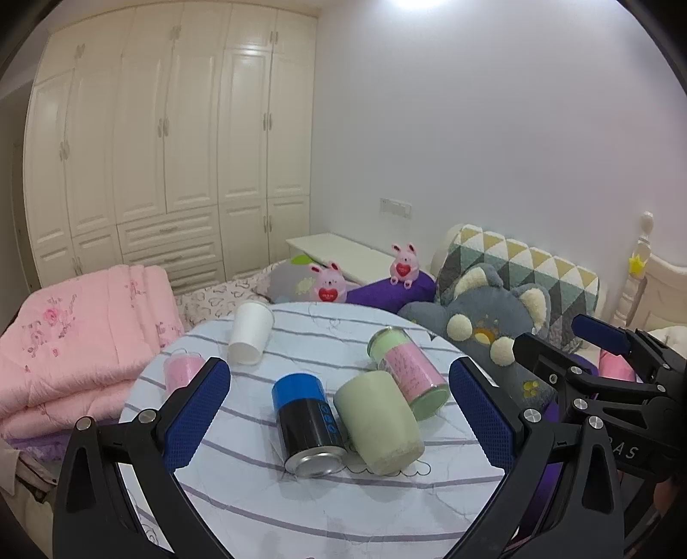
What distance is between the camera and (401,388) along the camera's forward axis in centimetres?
30.0

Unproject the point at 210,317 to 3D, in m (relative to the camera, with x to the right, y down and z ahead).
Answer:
(-0.661, 0.180, 1.246)

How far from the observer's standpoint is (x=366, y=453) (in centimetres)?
21.6

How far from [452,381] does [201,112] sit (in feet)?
6.696

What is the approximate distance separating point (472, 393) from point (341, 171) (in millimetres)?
1878

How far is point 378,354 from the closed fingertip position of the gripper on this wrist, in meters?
0.253

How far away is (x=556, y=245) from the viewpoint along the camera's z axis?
0.794 metres

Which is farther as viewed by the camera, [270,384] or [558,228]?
[558,228]

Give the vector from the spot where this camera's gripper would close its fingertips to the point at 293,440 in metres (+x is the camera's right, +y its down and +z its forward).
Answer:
(-0.043, 0.118, 0.091)

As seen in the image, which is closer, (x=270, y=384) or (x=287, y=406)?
(x=287, y=406)

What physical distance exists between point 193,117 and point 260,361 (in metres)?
1.823

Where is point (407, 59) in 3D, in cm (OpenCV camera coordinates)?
(39.1, -126.3, 106.9)

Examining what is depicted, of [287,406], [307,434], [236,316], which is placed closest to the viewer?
[307,434]

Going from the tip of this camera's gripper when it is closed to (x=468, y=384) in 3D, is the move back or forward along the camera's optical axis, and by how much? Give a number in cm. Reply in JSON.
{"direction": "back", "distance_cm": 4.1}

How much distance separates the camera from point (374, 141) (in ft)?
4.798

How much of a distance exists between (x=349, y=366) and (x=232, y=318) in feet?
0.824

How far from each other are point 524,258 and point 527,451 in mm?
1021

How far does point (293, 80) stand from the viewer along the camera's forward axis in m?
1.646

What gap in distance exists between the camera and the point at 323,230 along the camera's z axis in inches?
83.90

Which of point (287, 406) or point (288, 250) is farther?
point (288, 250)

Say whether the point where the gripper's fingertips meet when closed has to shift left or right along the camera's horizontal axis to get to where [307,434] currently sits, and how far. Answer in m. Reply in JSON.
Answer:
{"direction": "left", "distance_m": 0.030}

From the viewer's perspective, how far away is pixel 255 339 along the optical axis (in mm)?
378

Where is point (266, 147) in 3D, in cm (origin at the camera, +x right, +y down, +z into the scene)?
(-54.8, -103.6, 179.1)

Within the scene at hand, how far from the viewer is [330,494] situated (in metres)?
0.208

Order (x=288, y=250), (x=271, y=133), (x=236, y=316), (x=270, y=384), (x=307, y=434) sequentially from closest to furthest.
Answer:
(x=307, y=434), (x=270, y=384), (x=236, y=316), (x=271, y=133), (x=288, y=250)

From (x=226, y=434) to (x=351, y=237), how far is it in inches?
66.89

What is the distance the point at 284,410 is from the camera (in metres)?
0.258
